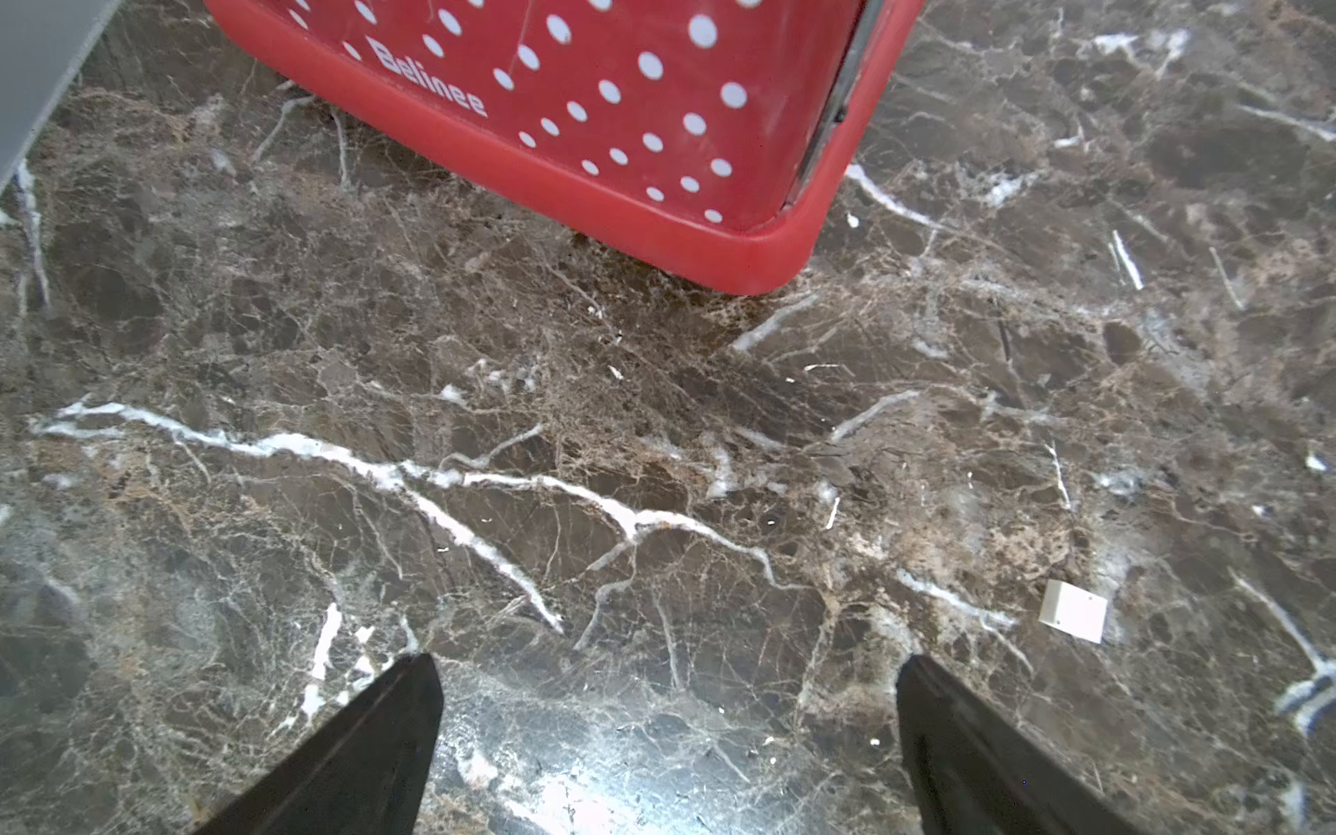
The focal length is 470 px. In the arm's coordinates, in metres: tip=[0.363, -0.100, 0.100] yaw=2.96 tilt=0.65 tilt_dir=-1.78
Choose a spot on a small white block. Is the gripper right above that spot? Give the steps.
Small white block: at (1073, 610)
Where the gripper would land: (658, 598)
Gap right in the picture ≈ 0.155 m
Gap up in the picture ≈ -0.005 m
Picture right, in the arm's axes = (cos(yaw), sin(yaw)) = (cos(2.96), sin(2.96)) = (-0.984, 0.181)
Picture up, in the arm's axes = (-sin(yaw), cos(yaw)) = (-0.181, -0.984)
Move = gap right × picture right + gap up × picture up = 0.155 × (-0.984, 0.181) + (-0.005) × (-0.181, -0.984) = (-0.152, 0.033) m
New position = tip + move = (0.363, -0.100) + (-0.152, 0.033) = (0.211, -0.067) m
Length of the move = √((-0.152)² + 0.033²) = 0.156 m
Lined up (within 0.02 m)? 0.156 ≥ 0.02, so no
